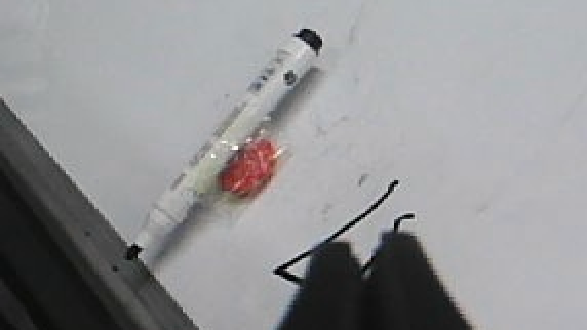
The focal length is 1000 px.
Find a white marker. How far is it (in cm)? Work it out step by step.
Location: (294, 60)
Edge pixels: (131, 256), (316, 34)
Apparent span = √((316 - 131)² + (256 - 34)²) = 289 px
Actual span ≈ 12.6 cm
Depth = focal length × actual span / apparent span = 1000 × 12.6 / 289 = 43.6 cm
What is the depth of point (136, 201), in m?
0.478
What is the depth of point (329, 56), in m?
0.479
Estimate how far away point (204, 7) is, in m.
0.550
